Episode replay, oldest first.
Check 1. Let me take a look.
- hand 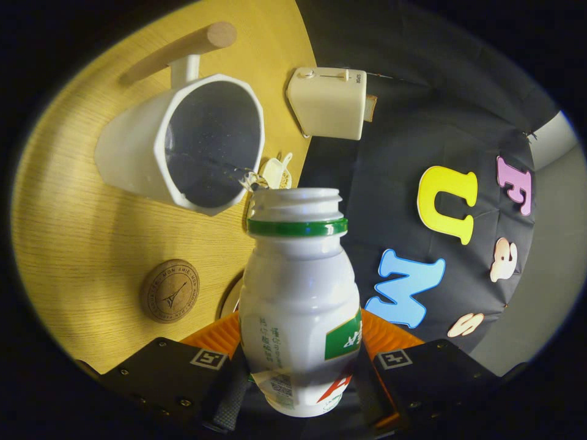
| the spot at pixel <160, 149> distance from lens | 6.0 centimetres. |
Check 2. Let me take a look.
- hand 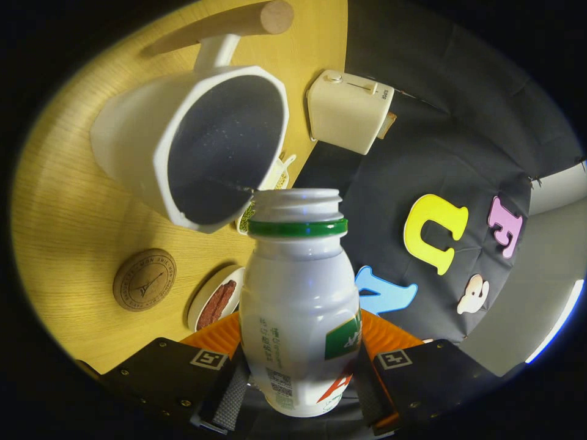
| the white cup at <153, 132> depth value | 4.5 centimetres. |
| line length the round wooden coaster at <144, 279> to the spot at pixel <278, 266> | 19.6 centimetres. |
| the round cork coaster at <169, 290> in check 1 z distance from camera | 18.7 centimetres. |
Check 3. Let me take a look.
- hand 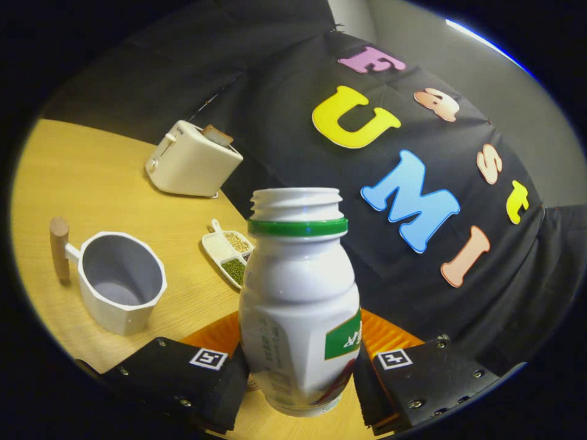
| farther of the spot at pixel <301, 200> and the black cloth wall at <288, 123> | The black cloth wall at <288, 123>. |
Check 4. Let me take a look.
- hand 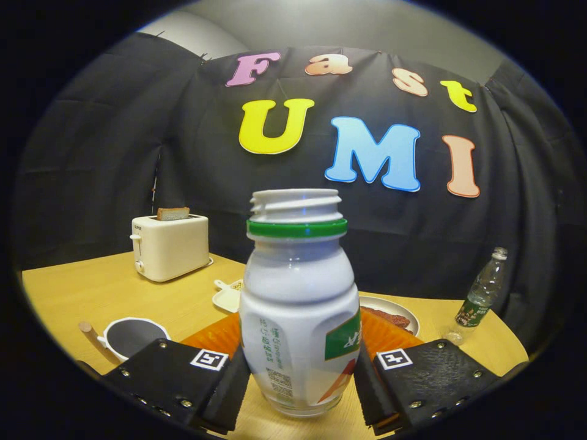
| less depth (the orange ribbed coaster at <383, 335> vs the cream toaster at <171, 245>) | The orange ribbed coaster. |
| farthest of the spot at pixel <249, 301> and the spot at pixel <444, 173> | The spot at pixel <444, 173>. |
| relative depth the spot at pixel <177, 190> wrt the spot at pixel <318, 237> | 77.5 centimetres. |
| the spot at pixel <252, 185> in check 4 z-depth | 73.2 centimetres. |
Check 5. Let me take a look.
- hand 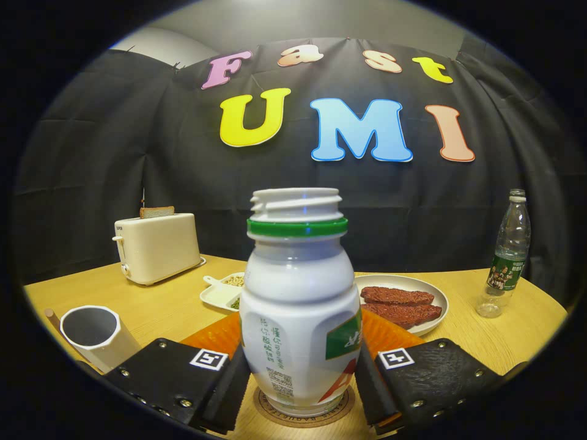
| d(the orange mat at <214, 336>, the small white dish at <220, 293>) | 27.3 centimetres. |
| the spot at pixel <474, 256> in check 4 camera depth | 50.6 centimetres. |
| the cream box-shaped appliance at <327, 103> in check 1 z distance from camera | 35.5 centimetres. |
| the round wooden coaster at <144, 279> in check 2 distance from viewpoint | 17.0 centimetres. |
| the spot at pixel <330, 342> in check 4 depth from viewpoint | 6.4 centimetres. |
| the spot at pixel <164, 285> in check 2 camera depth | 20.5 centimetres. |
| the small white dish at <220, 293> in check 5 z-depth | 33.0 centimetres. |
